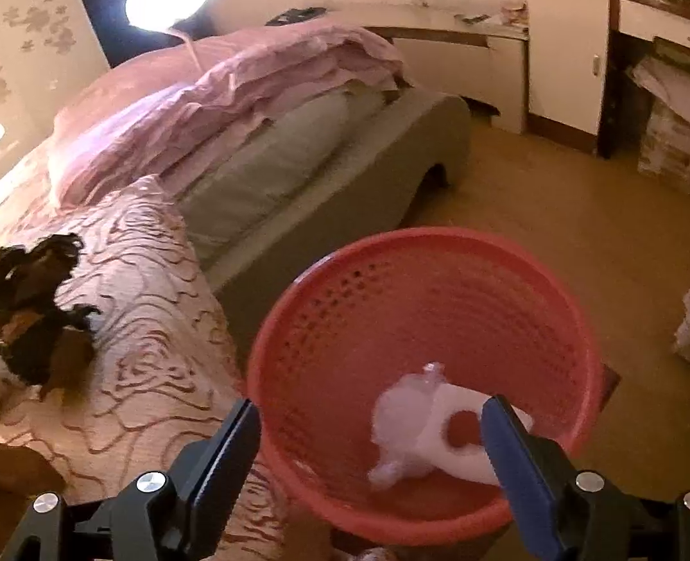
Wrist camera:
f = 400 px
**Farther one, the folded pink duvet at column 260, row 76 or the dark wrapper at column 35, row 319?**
the folded pink duvet

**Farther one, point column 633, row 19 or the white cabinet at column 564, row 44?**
the white cabinet at column 564, row 44

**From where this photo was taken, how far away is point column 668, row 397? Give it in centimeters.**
57.7cm

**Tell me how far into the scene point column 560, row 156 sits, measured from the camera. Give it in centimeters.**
118.6cm

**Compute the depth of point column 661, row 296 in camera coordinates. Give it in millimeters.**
738mm

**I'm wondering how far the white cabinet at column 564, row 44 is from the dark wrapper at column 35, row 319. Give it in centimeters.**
140.5cm

